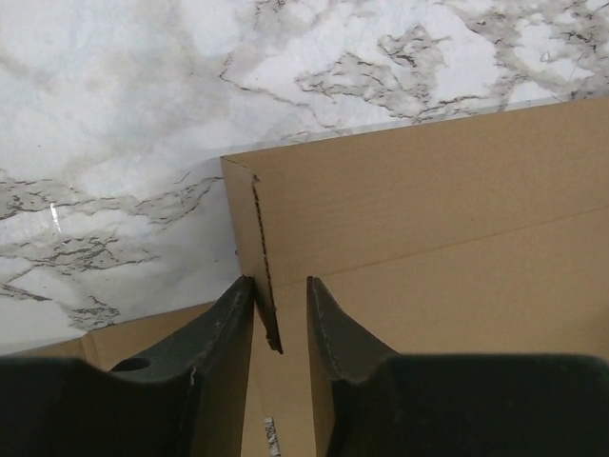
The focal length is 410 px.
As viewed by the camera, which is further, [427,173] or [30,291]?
[427,173]

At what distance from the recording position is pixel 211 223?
0.561ft

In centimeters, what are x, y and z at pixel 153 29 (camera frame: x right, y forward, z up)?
(-5.8, 15.7, 7.6)

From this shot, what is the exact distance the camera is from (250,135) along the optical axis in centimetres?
17.1

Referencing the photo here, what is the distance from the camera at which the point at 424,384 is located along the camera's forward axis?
0.033m

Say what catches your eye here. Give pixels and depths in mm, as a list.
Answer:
- paper box [482, 210]: 205 mm

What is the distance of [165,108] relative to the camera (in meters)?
0.161

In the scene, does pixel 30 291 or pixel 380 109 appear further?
pixel 380 109

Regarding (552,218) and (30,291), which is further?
(552,218)

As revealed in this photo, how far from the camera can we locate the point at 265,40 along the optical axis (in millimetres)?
169

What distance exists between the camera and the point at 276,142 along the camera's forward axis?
6.88 inches

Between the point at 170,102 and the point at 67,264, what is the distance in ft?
0.246

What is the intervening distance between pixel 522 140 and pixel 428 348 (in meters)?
0.115

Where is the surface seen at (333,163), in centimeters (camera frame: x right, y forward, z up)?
(1.3, 18.1, 2.8)

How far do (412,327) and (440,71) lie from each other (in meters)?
0.122

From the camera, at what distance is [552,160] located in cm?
21.3

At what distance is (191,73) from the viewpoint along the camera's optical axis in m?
0.162

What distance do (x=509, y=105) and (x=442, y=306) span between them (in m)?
0.105
